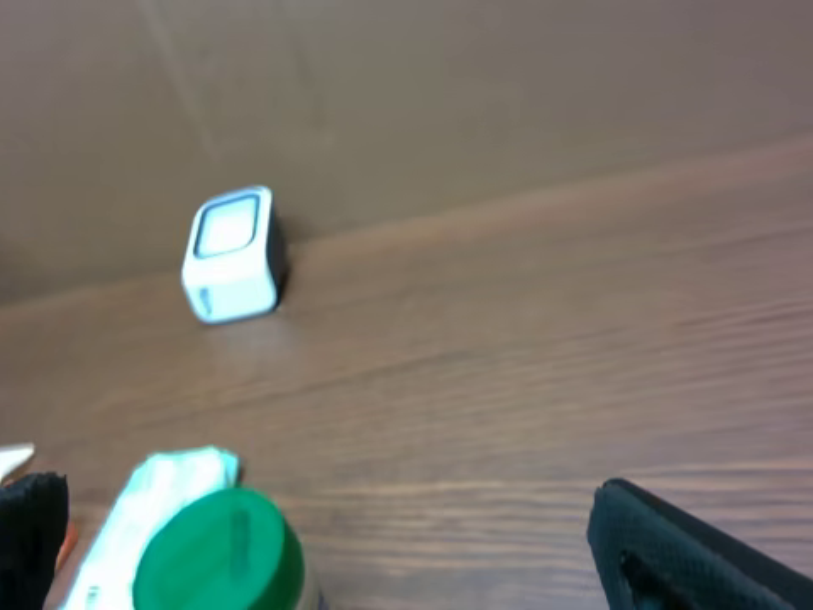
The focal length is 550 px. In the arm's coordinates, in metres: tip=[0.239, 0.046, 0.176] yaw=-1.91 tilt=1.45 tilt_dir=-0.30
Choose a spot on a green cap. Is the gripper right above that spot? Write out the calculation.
Green cap: pixel (221, 561)
Going straight down, the gripper lands: below the picture
Offset right in the picture ≈ -0.078 m
Offset up in the picture ≈ 0.066 m
Picture right, in the arm's axes = (cos(yaw), sin(yaw)) = (cos(-1.91), sin(-1.91)) = (-0.333, -0.943)
Picture up, in the arm's axes = (-sin(yaw), cos(yaw)) = (0.943, -0.333)
Move = offset right * picture right + offset up * picture up = -0.078 * (-0.333, -0.943) + 0.066 * (0.943, -0.333) = (0.088, 0.052) m
Goal = tip + move = (0.239, 0.046) + (0.088, 0.052) = (0.327, 0.098) m
Length of the move = sqrt(0.088^2 + 0.052^2) = 0.102 m
Lined up (within 0.02 m)? 0.102 >= 0.02, so no
